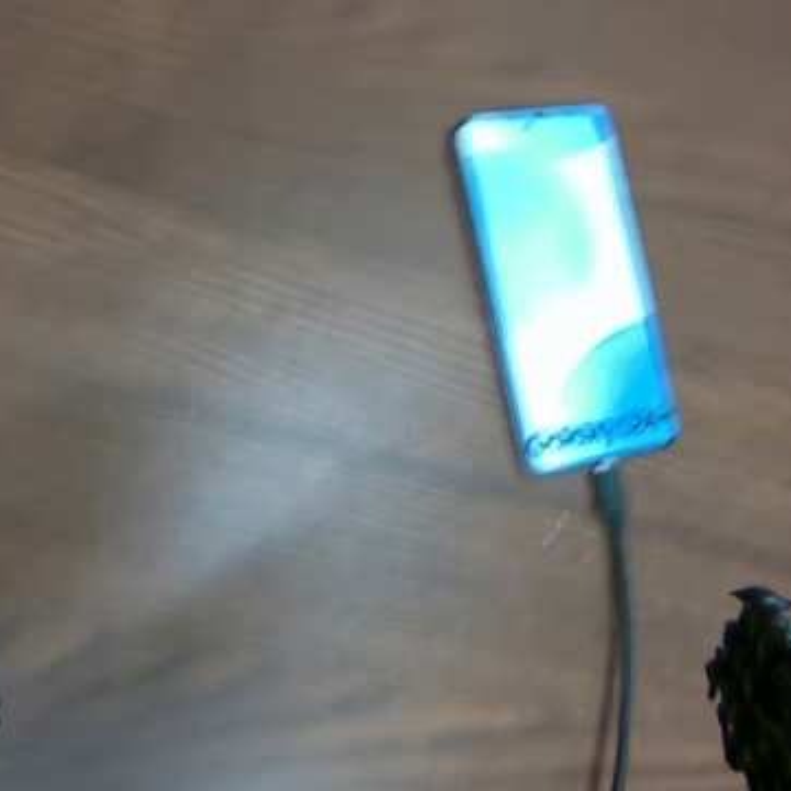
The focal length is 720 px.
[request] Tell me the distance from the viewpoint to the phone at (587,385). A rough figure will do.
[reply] 31 cm
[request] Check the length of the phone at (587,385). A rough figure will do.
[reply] 16 cm
